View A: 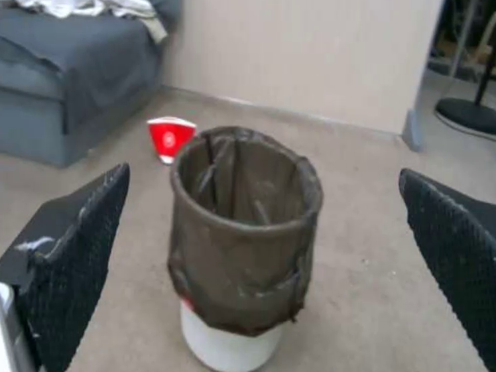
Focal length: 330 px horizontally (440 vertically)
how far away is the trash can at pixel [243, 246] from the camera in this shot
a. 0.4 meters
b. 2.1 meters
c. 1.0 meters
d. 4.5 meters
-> a
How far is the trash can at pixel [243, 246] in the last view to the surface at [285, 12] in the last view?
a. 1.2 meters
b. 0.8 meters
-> a
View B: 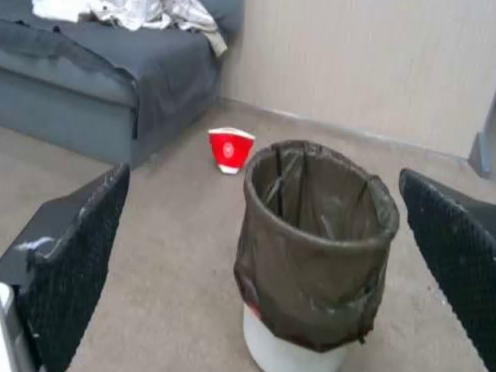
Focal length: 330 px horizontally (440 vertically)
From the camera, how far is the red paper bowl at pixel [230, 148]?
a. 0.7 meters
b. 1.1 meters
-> b
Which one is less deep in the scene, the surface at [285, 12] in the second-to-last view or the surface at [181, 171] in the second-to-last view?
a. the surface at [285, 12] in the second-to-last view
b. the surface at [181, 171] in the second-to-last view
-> b
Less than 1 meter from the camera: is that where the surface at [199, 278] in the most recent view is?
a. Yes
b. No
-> a
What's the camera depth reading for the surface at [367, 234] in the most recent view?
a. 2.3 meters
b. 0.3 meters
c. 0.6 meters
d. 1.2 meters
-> c
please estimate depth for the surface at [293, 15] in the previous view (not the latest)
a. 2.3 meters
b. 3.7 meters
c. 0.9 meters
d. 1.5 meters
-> d
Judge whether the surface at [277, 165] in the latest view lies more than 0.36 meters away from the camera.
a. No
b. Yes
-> b
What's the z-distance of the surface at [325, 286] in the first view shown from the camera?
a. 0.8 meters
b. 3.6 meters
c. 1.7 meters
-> a
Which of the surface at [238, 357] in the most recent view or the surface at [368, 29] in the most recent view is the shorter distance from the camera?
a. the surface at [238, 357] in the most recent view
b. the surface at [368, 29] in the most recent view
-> a
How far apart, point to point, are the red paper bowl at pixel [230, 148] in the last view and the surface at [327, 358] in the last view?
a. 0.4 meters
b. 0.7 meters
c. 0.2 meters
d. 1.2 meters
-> b
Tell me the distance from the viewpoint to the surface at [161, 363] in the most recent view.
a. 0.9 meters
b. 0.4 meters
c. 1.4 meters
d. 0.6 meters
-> d
